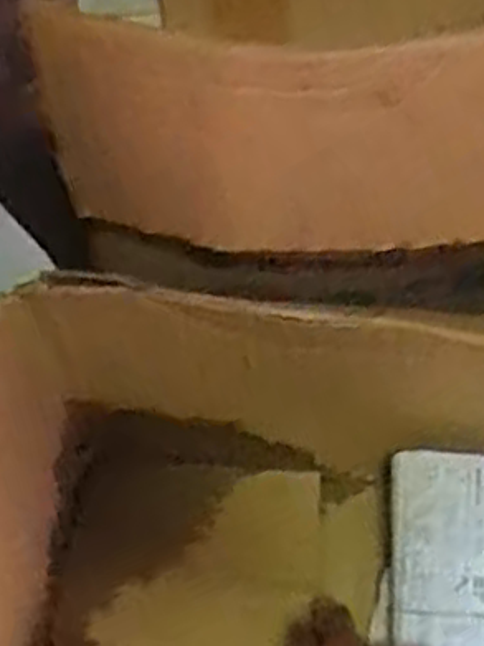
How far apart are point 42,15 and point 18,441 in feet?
1.034

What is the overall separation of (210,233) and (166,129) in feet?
0.254

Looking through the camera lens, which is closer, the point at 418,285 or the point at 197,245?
the point at 197,245

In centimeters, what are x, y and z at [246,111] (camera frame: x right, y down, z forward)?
(0.3, -11.3, 54.0)

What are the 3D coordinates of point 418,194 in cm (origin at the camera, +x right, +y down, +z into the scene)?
(9.9, -7.3, 56.5)

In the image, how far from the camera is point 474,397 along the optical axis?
735 millimetres

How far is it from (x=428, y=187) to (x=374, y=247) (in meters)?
0.055

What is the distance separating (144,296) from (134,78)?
0.147m

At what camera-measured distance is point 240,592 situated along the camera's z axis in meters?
0.781

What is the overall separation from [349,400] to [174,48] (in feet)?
1.100

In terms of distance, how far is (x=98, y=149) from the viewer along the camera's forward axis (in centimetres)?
62.0

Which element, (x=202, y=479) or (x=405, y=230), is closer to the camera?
(x=405, y=230)

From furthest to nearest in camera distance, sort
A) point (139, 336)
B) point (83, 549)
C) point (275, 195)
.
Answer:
1. point (83, 549)
2. point (139, 336)
3. point (275, 195)

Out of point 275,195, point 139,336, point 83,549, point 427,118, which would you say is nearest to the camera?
point 427,118

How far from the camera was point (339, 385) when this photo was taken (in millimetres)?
757

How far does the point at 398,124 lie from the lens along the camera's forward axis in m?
0.521

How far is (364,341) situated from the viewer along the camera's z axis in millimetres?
717

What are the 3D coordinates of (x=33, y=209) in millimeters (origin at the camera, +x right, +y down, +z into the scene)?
(-247, -136, 1223)

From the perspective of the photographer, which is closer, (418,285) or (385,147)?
(385,147)

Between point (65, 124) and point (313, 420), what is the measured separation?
1.007 ft

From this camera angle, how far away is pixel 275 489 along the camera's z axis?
819 mm

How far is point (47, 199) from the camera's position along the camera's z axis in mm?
1217

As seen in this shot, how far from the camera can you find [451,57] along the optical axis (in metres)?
0.488
